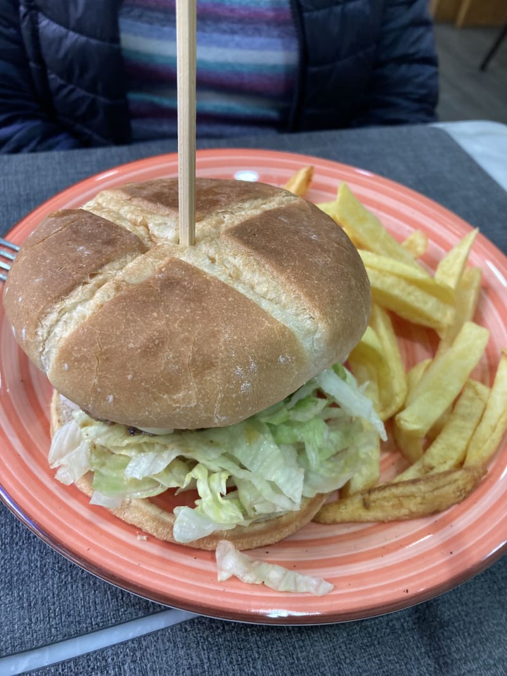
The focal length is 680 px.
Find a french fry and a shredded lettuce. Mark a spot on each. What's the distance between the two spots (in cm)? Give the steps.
French fry: pixel (404, 497), depth ≈ 23.5 cm
Shredded lettuce: pixel (231, 457), depth ≈ 23.4 cm
Offset in the image plane ≈ 6.2 cm
Depth offset = 23.5 − 23.4 = 0.1 cm
Straight-line distance = √(offset in the image plane² + depth offset²) = √(6.2² + 0.1²) = 6.2 cm
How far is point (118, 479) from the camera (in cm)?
23.1
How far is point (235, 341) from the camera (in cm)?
20.9
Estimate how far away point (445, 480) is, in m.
0.24
